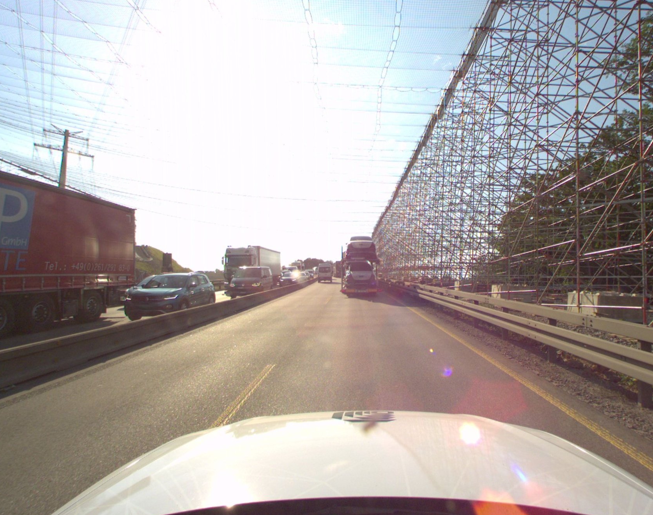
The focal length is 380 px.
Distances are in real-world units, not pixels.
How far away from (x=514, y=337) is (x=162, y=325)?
8288mm

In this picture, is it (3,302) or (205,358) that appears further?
(3,302)

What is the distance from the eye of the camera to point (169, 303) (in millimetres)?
12200

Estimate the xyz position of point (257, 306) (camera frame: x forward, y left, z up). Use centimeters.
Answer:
(1778, 306, -224)

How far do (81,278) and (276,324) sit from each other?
247 inches

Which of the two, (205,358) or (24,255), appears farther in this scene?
(24,255)

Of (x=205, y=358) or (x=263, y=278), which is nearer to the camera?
(x=205, y=358)

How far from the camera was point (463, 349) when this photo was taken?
699cm

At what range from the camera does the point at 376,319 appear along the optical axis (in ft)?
38.8

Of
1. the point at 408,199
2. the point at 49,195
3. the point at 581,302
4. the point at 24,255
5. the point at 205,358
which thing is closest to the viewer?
the point at 205,358

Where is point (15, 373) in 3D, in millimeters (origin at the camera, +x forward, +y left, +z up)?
(5636, 4281, -1605)

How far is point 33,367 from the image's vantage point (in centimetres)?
597

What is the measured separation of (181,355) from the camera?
23.7 ft

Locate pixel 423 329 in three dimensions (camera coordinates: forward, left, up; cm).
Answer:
(952, -257, -184)

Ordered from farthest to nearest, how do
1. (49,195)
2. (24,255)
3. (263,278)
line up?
1. (263,278)
2. (49,195)
3. (24,255)

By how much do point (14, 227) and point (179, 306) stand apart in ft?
14.9

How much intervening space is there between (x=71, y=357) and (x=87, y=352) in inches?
14.4

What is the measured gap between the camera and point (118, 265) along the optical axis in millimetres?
14146

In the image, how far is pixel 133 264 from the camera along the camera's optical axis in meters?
15.2

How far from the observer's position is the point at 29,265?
411 inches

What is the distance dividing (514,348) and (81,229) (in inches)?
496

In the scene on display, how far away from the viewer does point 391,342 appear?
7.95m

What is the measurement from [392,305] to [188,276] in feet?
27.7
